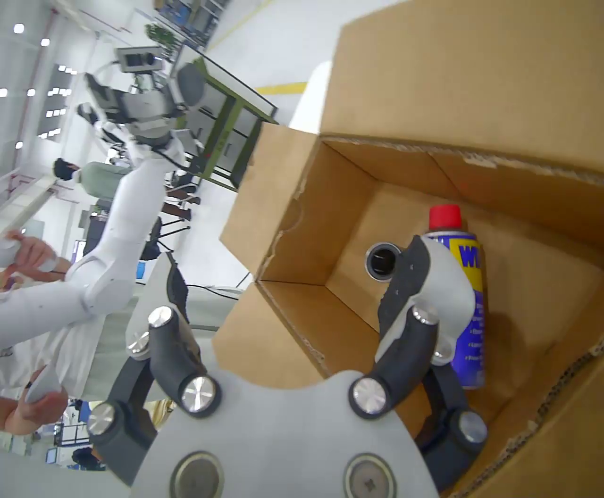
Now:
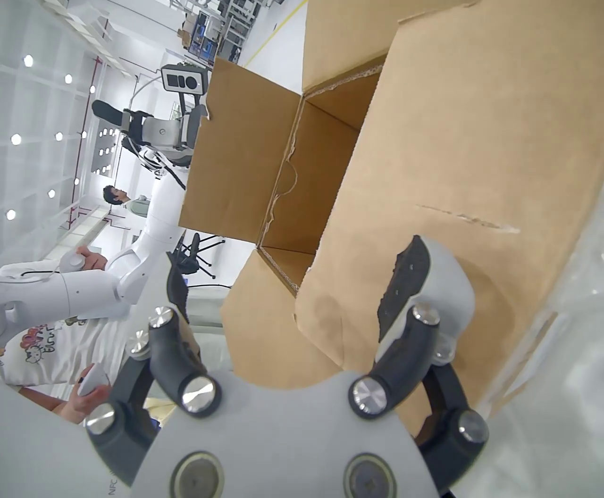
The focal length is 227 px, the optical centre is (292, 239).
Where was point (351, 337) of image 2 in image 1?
hidden
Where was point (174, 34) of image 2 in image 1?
out of view
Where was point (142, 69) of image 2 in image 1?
[104, 25]
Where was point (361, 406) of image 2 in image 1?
on the gripper
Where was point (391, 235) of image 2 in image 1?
hidden
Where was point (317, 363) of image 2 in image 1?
hidden
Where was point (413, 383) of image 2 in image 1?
on the gripper
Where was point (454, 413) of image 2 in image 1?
on the gripper
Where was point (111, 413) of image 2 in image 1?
on the gripper
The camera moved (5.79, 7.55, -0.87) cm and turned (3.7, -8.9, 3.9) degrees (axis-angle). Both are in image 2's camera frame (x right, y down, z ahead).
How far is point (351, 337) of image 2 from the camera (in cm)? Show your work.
In image 1: hidden, so can't triangulate
Estimated depth ~ 14.6 cm
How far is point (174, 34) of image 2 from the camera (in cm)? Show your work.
In image 1: out of view, so can't triangulate
Estimated depth ~ 407.9 cm
